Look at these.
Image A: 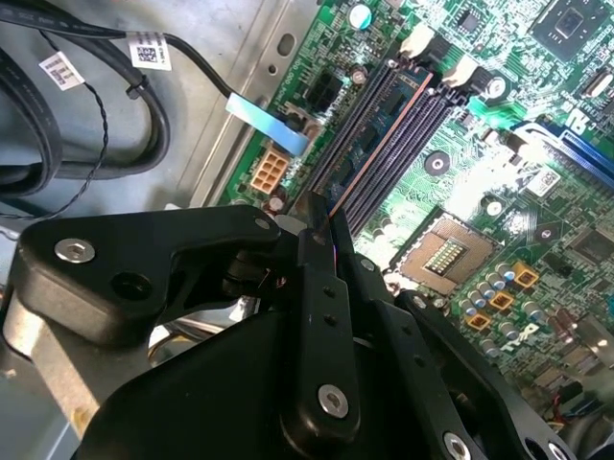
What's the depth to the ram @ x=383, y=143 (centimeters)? 16.5 centimetres.
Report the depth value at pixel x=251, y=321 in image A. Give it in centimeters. 8.3 centimetres.
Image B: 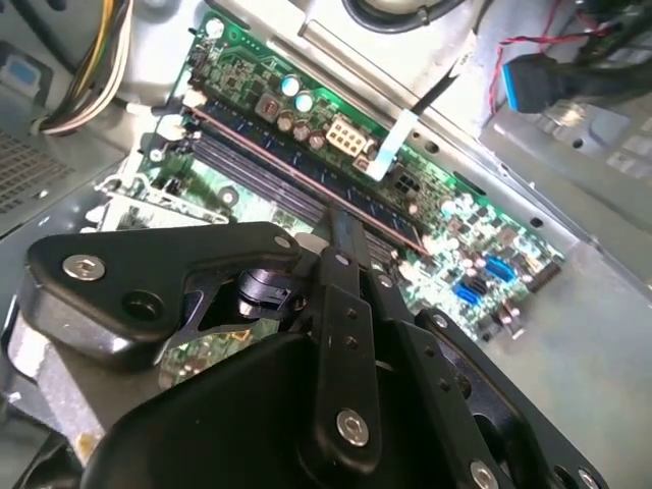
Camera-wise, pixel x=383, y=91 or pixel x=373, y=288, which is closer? Pixel x=373, y=288.
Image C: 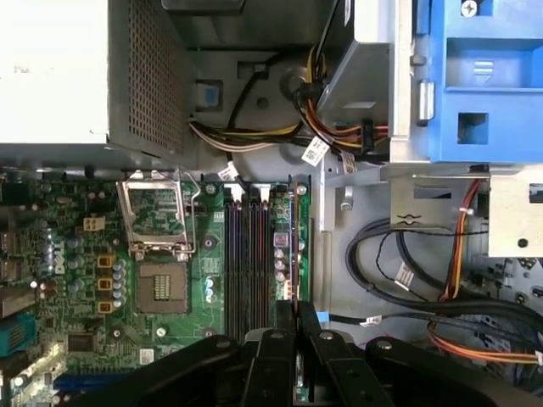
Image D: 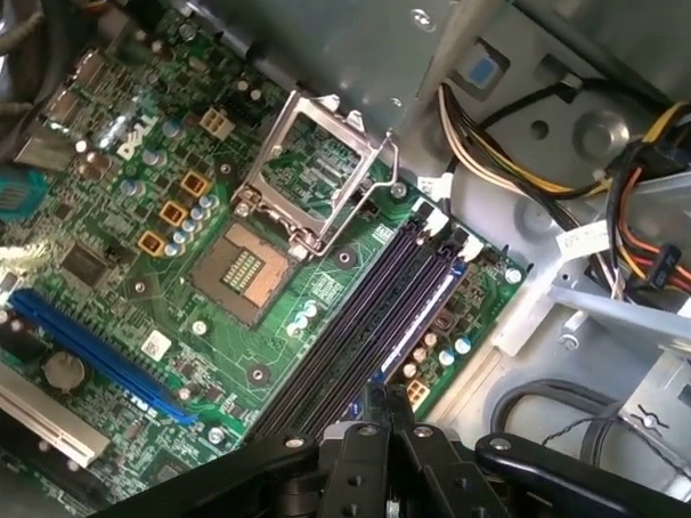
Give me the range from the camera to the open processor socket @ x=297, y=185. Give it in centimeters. 22.7 centimetres.
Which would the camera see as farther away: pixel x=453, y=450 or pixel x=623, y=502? Pixel x=453, y=450.
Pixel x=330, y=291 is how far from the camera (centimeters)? 22.9 centimetres.
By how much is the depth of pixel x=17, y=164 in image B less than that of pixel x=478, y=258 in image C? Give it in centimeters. 11.2 centimetres.
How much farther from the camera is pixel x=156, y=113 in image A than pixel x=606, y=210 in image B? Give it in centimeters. 4.3 centimetres.
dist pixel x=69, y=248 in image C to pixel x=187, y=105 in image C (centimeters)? 14.9 centimetres.
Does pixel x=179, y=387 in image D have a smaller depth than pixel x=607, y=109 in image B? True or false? False.
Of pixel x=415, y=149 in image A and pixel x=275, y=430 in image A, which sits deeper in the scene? Pixel x=415, y=149 in image A.
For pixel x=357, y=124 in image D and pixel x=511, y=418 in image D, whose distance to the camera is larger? Pixel x=511, y=418 in image D.
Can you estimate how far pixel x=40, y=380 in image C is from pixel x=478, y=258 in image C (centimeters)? 37.9 centimetres.
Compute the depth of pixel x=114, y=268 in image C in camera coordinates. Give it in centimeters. 26.1 centimetres.
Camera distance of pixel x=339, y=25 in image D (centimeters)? 13.2 centimetres.
